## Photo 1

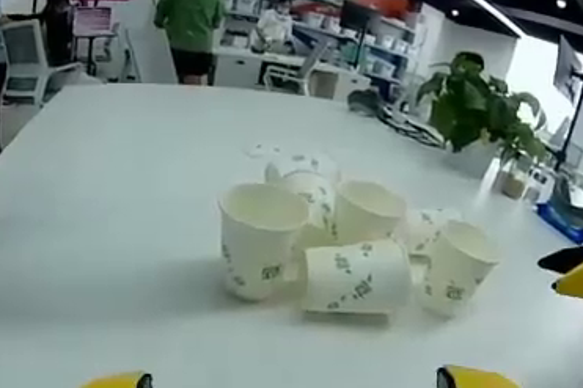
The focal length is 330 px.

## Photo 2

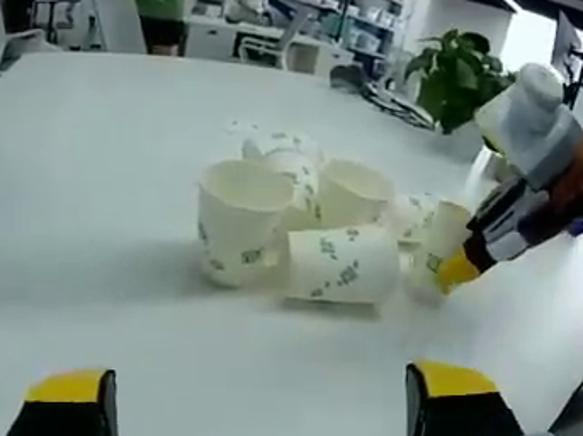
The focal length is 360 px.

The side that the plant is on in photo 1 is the right.
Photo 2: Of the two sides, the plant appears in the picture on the right.
